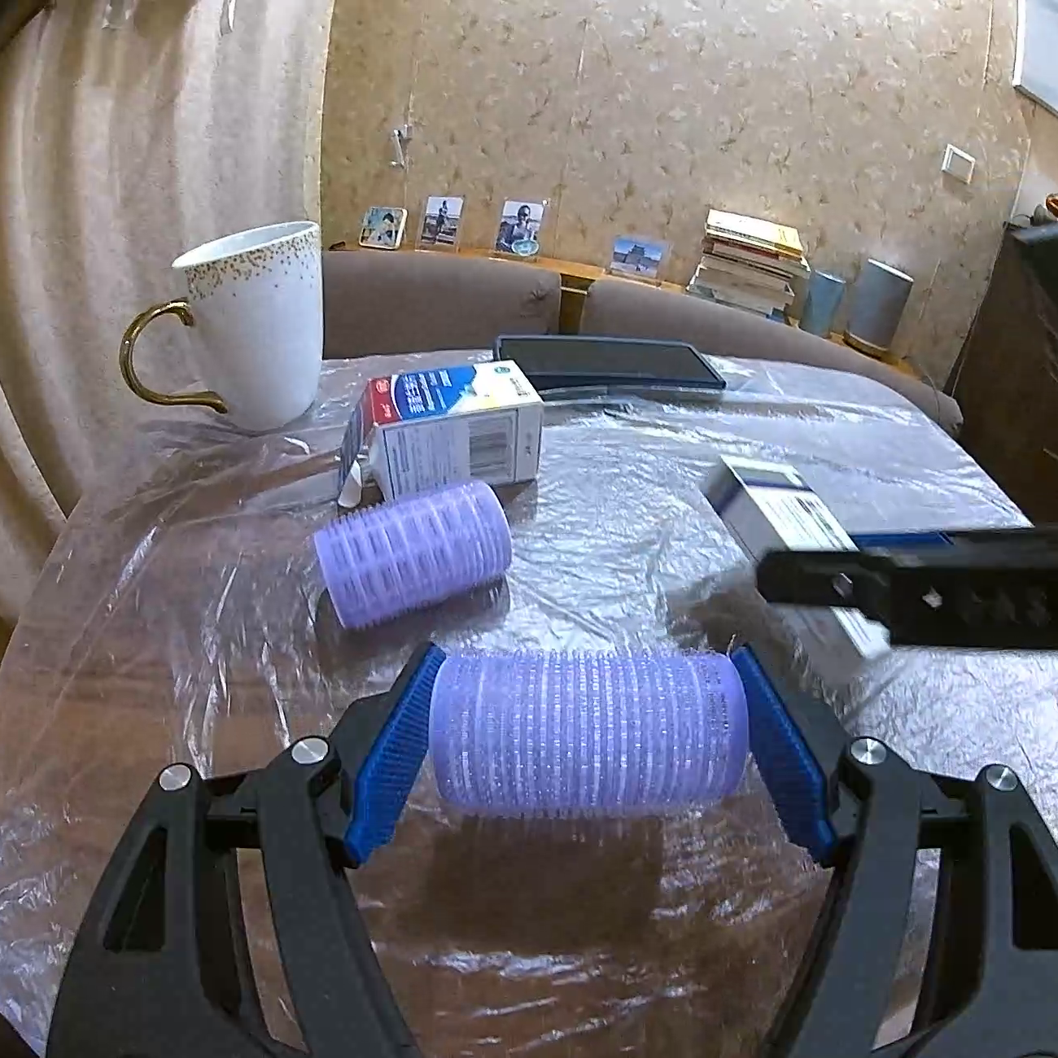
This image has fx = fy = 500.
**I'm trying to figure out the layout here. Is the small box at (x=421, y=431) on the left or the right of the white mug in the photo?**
Right.

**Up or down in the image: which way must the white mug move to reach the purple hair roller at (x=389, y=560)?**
Down.

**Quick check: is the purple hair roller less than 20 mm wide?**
No.

